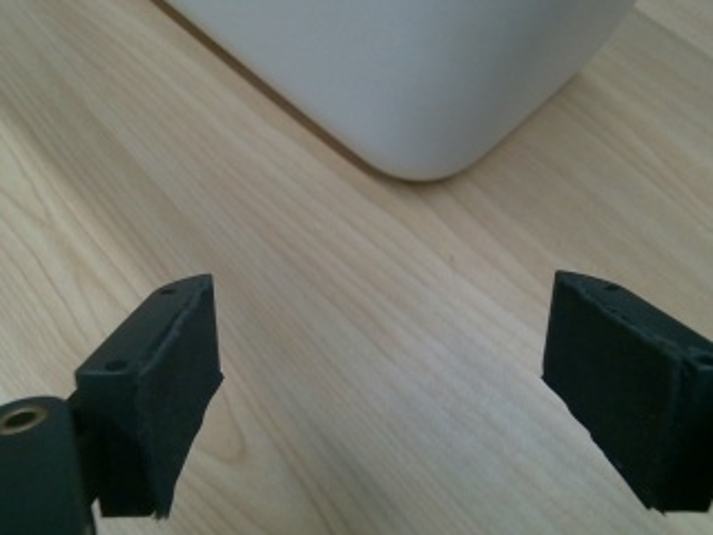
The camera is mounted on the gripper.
Estimate the distance from the camera to pixel (x=295, y=306). About 16.7 centimeters.
What's the depth of pixel (x=440, y=96) in this frame? It's 15.8 centimeters away.
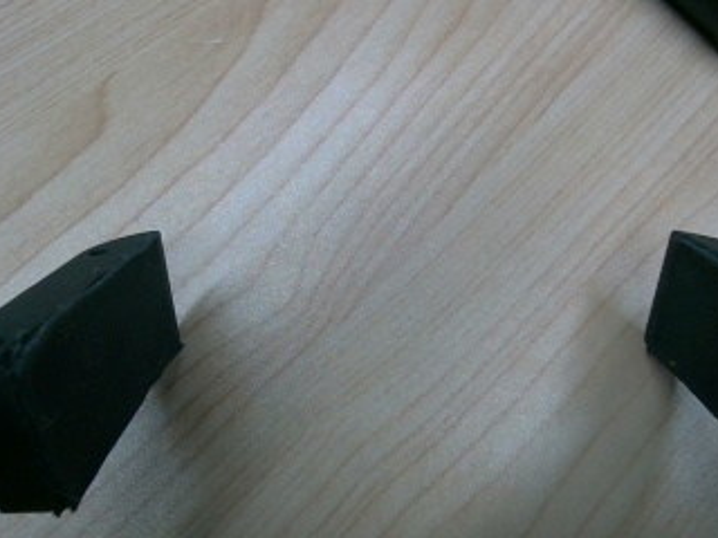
Estimate the distance from the camera to pixel (x=277, y=312). About 10.2 centimeters.
What's the depth of pixel (x=627, y=276) in this frame? It's 10.2 centimeters away.
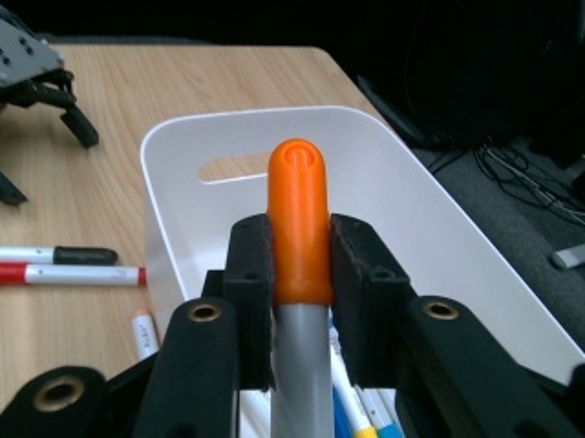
Estimate the distance from the camera to pixel (x=446, y=84). About 151.1 centimeters.
What's the depth of pixel (x=159, y=106) in this frame? It's 46.4 centimeters away.
